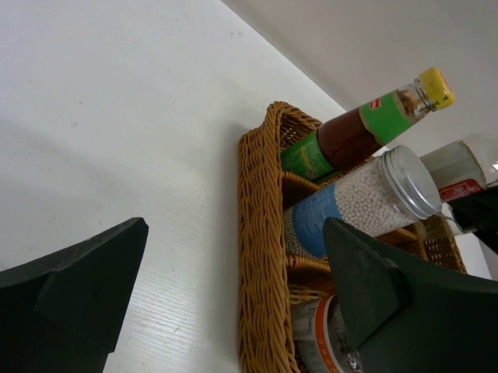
- Fingers closer to the small bottle seen at (352, 136) or the brown wicker tray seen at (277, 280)? Reply in plain English.
- That would be the brown wicker tray.
- How far is the jar seen at (390, 193) beyond where the jaws currently end, along the gripper axis? Reply in plain English.
- 5.5 cm or so.
- Operator check: the jar seen at (390, 193) left or right of TCP? Reply in plain English.
- right
